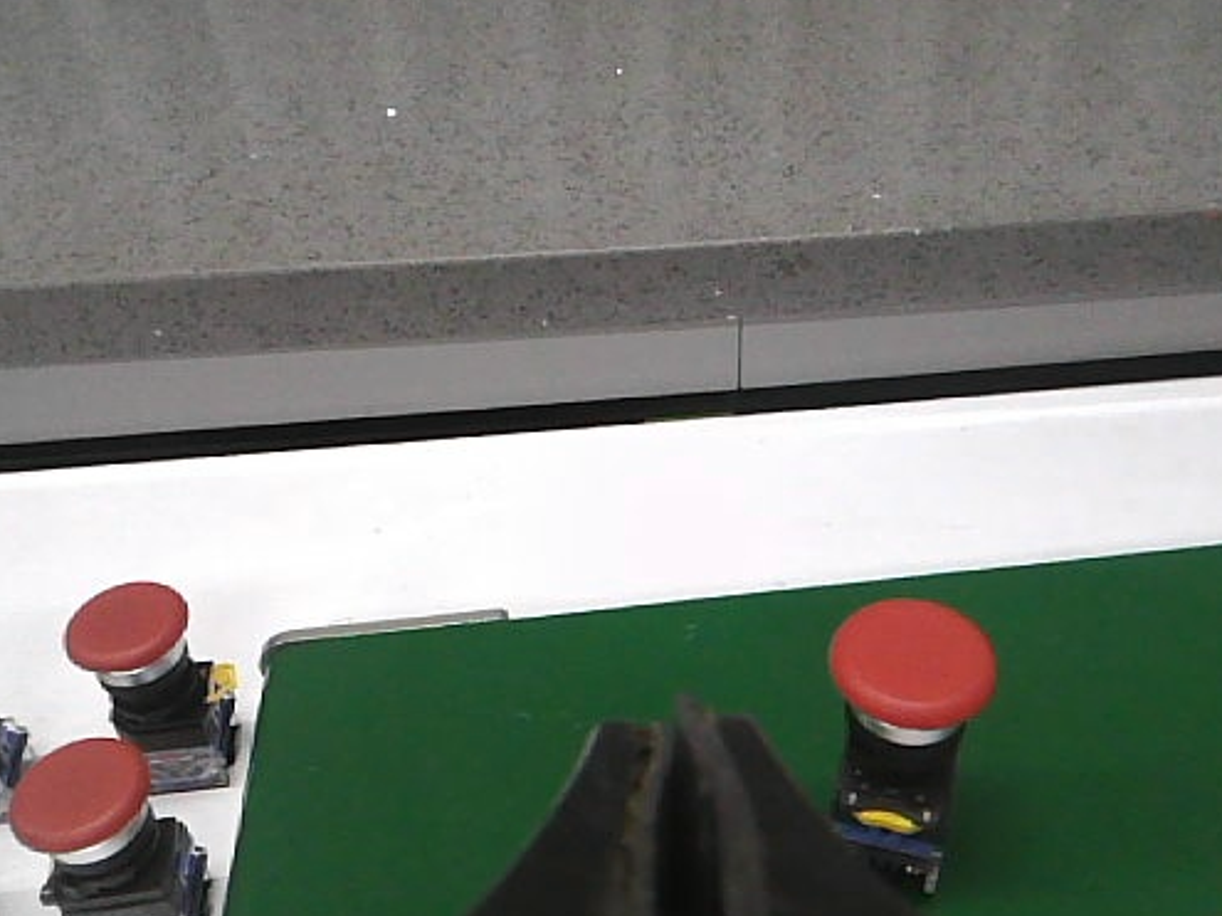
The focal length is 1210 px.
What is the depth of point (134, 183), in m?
0.568
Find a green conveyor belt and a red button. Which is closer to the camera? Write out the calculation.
Green conveyor belt: pixel (1203, 798), depth ≈ 33.6 cm
Red button: pixel (914, 662), depth ≈ 28.3 cm
Comparison: 28.3 < 33.6
Answer: red button
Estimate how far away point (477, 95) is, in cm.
63.6
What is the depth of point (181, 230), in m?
0.533
